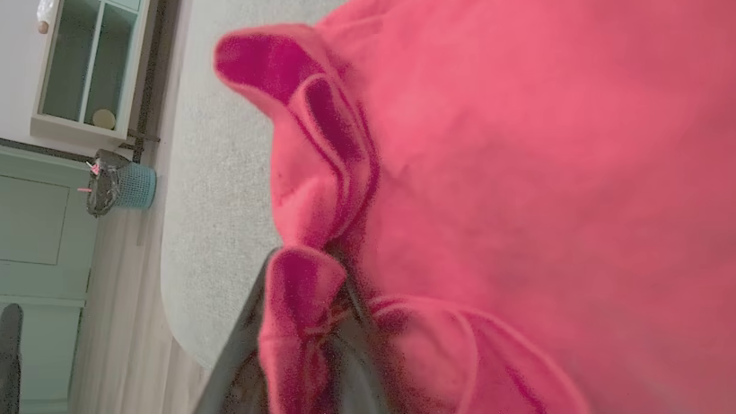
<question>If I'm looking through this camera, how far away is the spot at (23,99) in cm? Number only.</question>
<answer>174</answer>
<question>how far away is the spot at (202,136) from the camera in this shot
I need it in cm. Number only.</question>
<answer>29</answer>
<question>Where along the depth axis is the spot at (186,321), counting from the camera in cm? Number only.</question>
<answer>29</answer>
